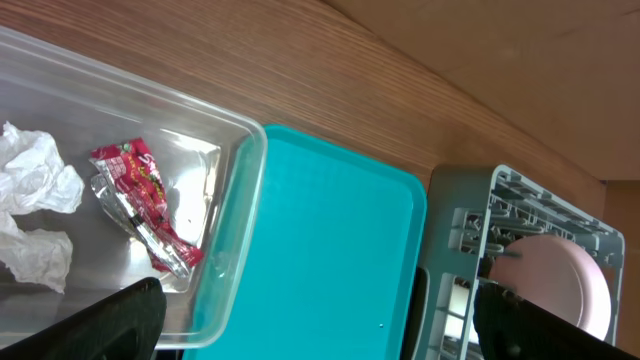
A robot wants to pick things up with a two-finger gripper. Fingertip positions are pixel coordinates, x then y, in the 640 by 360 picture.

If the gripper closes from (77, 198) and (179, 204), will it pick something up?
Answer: Yes

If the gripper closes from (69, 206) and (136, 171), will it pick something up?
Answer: No

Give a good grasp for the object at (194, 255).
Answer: [[120, 236], [176, 196]]

